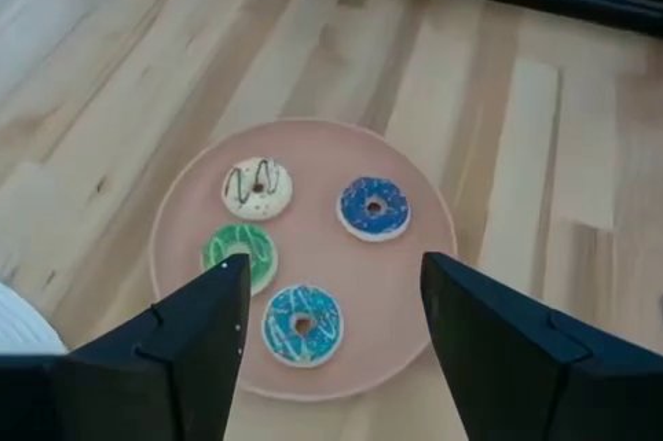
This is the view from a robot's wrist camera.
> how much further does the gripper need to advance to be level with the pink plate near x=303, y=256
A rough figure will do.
approx. 0.17 meters
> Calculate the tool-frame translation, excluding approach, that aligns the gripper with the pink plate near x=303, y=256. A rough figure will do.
0.01 meters left, 0.08 meters down
